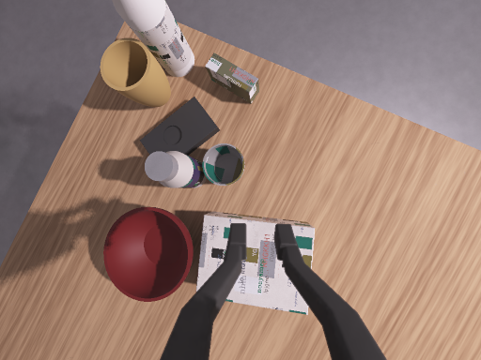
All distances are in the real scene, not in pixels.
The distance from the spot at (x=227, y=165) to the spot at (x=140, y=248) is 176 millimeters.
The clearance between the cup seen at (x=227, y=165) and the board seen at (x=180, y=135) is 28 millimeters.
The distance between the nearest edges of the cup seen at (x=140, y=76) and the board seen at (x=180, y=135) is 23 millimeters.
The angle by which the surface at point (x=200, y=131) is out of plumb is 89 deg.
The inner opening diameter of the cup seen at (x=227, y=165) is 50 millimeters.
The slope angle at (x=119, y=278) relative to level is 78 deg.
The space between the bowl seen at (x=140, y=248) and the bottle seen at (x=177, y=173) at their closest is 32 millimeters.
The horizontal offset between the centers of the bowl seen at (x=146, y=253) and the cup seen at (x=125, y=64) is 229 millimeters.
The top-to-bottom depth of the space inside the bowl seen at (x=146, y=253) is 43 millimeters.
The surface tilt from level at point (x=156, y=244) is 0 deg.
